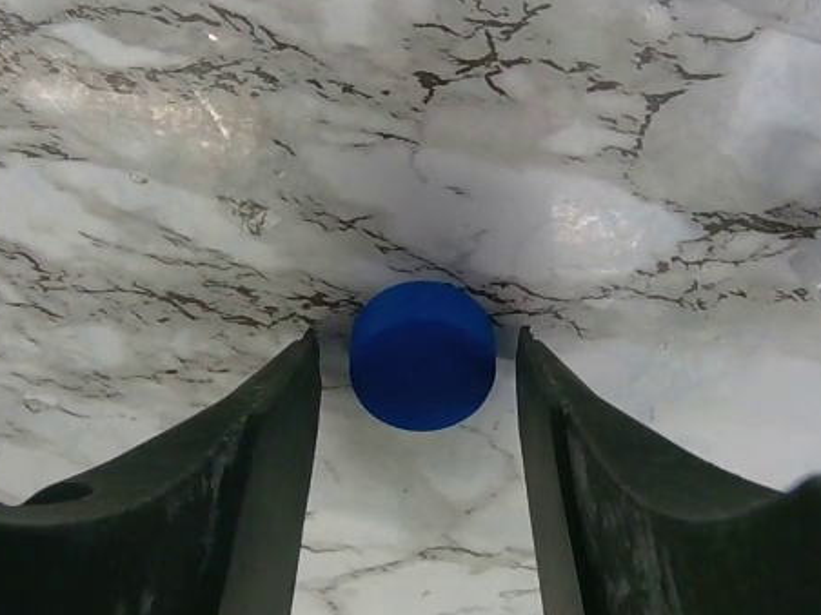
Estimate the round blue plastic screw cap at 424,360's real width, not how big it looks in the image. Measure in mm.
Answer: 29 mm
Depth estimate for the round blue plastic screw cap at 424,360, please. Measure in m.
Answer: 0.140 m
